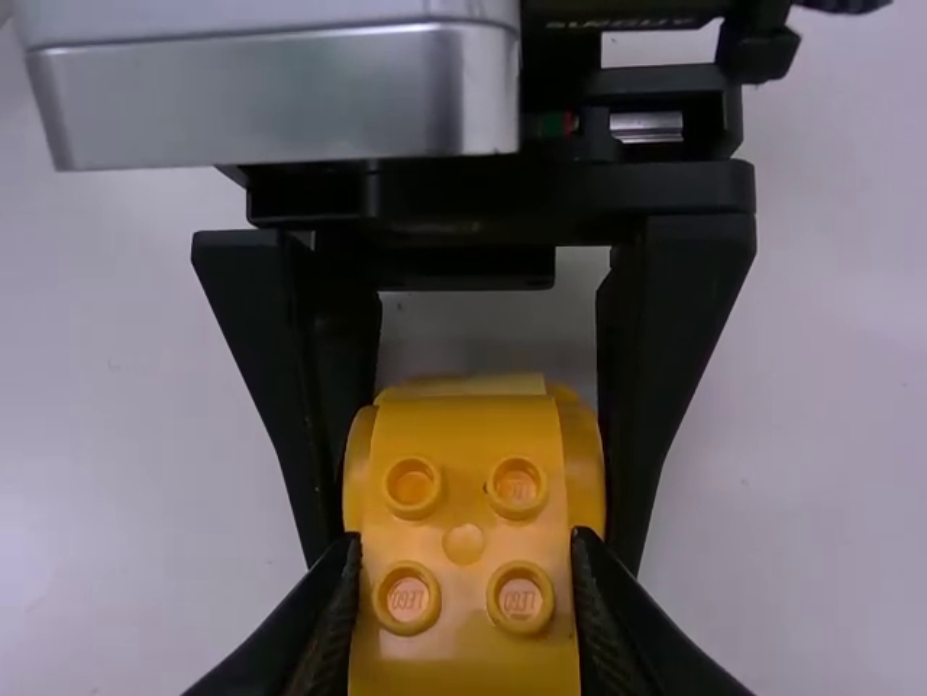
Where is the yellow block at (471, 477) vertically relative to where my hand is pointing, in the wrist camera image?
1.5 cm up.
